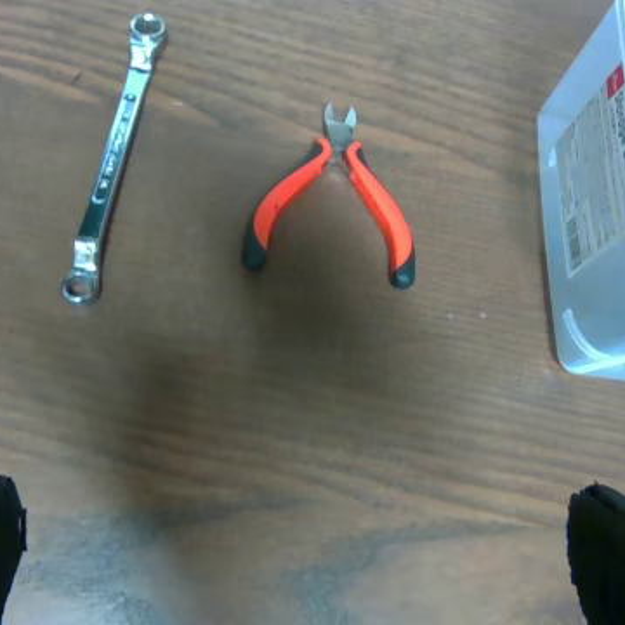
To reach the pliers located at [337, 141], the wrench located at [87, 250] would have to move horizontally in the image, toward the right.
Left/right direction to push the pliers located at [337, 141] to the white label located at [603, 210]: right.
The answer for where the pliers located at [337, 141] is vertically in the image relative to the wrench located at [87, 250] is up.
